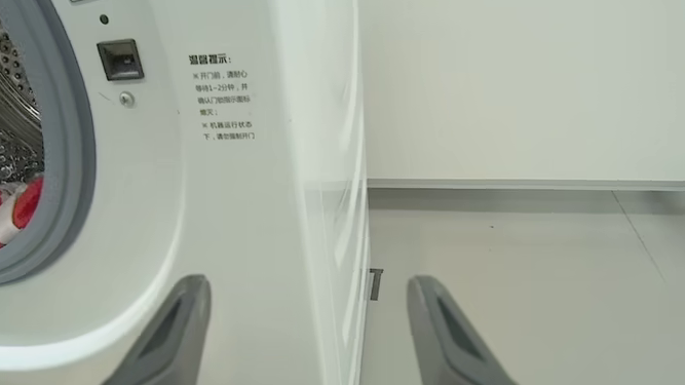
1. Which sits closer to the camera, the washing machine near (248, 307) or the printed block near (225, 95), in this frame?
the printed block
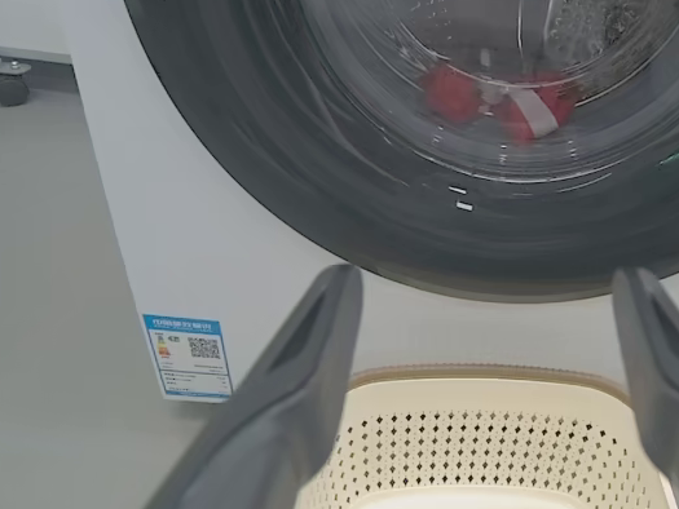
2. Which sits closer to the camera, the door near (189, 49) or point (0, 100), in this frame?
the door near (189, 49)
